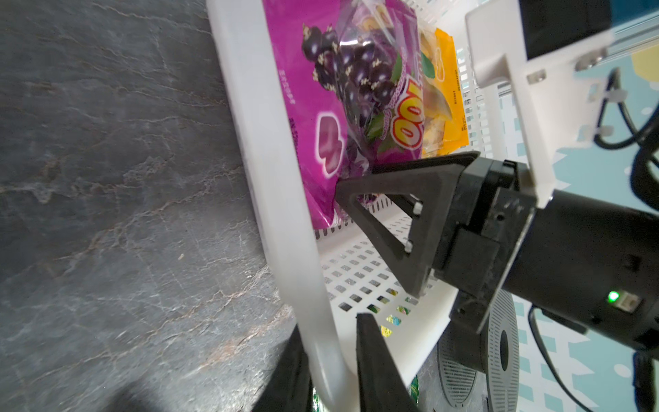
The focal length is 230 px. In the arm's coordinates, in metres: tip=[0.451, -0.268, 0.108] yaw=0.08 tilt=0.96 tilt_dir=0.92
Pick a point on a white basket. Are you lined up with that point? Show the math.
White basket: at (312, 268)
Going straight down, the gripper lands at: (242, 296)
Gap right in the image ≈ -0.023 m, after correcting for the viewing angle (in raw pixels, the point is right of the landing spot)
Gap up in the image ≈ 0.025 m
Image right, in the arm's axes = (cos(yaw), sin(yaw)) = (cos(0.08), sin(0.08)) = (0.997, 0.080)
Image up, in the arm's axes = (-sin(yaw), cos(yaw)) = (-0.080, 0.997)
Move = gap right · image right + gap up · image up = -0.023 · (0.997, 0.080) + 0.025 · (-0.080, 0.997) = (-0.025, 0.023) m
Target = tip + move = (0.451, -0.268) + (-0.025, 0.023) = (0.426, -0.245) m
Length of the move = √((-0.025)² + 0.023²) = 0.034 m
Lined up (within 0.02 m)? 0.034 ≥ 0.02, so no
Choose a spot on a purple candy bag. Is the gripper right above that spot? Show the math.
Purple candy bag: at (344, 45)
Going straight down, the gripper lands at: (242, 296)
Gap right in the image ≈ 0.022 m
Gap up in the image ≈ 0.149 m
Image right, in the arm's axes = (cos(yaw), sin(yaw)) = (cos(0.08), sin(0.08)) = (0.997, 0.080)
Image up, in the arm's axes = (-sin(yaw), cos(yaw)) = (-0.080, 0.997)
Move = gap right · image right + gap up · image up = 0.022 · (0.997, 0.080) + 0.149 · (-0.080, 0.997) = (0.010, 0.150) m
Target = tip + move = (0.451, -0.268) + (0.010, 0.150) = (0.461, -0.118) m
Length of the move = √(0.010² + 0.150²) = 0.150 m
Lined up (within 0.02 m)? 0.150 ≥ 0.02, so no
